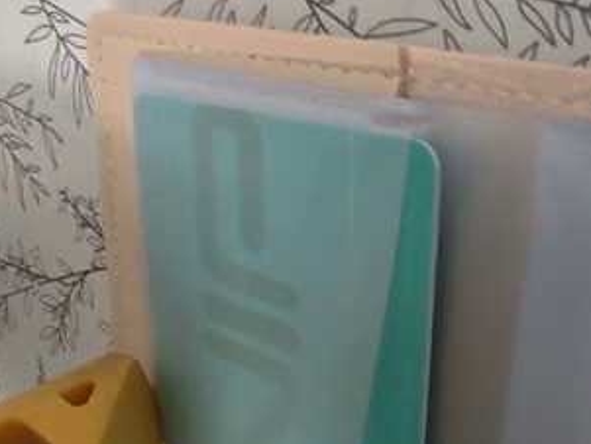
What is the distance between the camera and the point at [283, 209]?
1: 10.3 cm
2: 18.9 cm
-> 1
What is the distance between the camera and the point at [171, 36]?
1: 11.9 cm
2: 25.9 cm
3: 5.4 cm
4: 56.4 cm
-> 1
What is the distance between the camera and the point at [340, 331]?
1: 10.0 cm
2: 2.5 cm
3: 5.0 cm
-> 1
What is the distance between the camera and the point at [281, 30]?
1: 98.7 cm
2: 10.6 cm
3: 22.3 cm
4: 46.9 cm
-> 2
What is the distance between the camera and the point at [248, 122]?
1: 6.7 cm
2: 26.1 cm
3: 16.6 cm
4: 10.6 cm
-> 4
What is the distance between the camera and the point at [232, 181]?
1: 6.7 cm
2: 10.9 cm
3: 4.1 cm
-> 2
